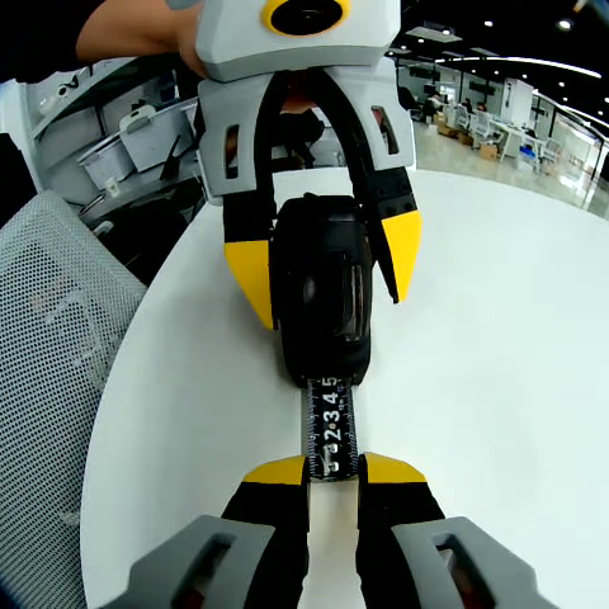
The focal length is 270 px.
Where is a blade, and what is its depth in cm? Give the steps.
Position in the image: (329, 425)
Opposite edges: (310, 430), (355, 429)
Size in the image = √((355 − 310)² + (430 − 429)²) = 45 px
Physical size ≈ 2.1 cm
Depth = focal length × physical size ÷ size in the image = 270 × 2.1 ÷ 45 = 12.6 cm
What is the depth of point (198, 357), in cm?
17.2
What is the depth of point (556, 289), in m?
0.206
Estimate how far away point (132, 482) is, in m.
0.109
